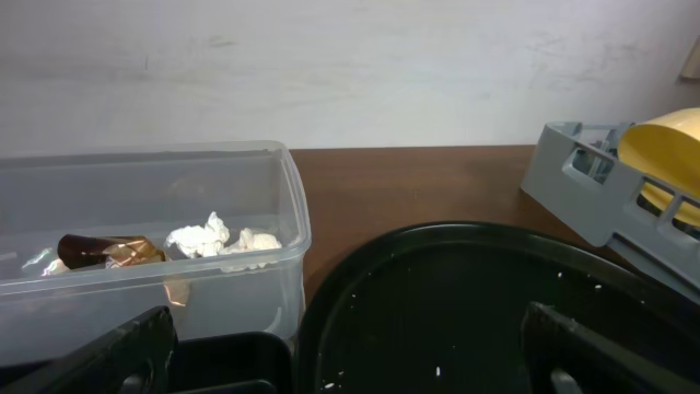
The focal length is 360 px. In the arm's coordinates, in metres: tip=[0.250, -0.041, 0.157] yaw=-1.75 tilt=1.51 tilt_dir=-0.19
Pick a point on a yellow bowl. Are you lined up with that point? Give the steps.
Yellow bowl: at (660, 142)
Going straight down, the gripper lands: below the image
Error right in the image ≈ 0.294 m
Error up in the image ≈ 0.247 m
Image right, in the arm's axes = (cos(yaw), sin(yaw)) = (cos(-1.75), sin(-1.75)) = (-0.178, -0.984)
Image up, in the arm's axes = (-sin(yaw), cos(yaw)) = (0.984, -0.178)
Move = error right × image right + error up × image up = 0.294 × (-0.178, -0.984) + 0.247 × (0.984, -0.178) = (0.191, -0.333) m
Target = tip + move = (0.250, -0.041) + (0.191, -0.333) = (0.441, -0.374) m
Distance to move = √(0.191² + (-0.333)²) = 0.384 m
Lined up (within 0.02 m)? 0.384 ≥ 0.02, so no
